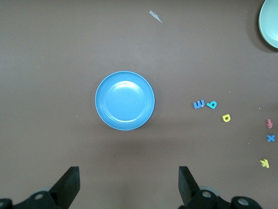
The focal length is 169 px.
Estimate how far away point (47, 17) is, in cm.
55.2
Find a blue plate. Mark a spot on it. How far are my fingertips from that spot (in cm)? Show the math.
Where the fingertips would meet: at (129, 170), depth ≈ 16.4 cm
Blue plate: at (125, 100), depth ≈ 57.3 cm
Forward = object depth − fingertip depth = 57.3 − 16.4 = 40.9 cm
Right of the fingertips ≈ -3.9 cm
Down from the fingertips ≈ -8.1 cm
Straight-line distance = √(forward² + right² + down²) = √(40.9² + (-3.9)² + (-8.1)²) = 41.9 cm
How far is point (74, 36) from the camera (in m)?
0.558
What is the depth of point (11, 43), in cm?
56.3
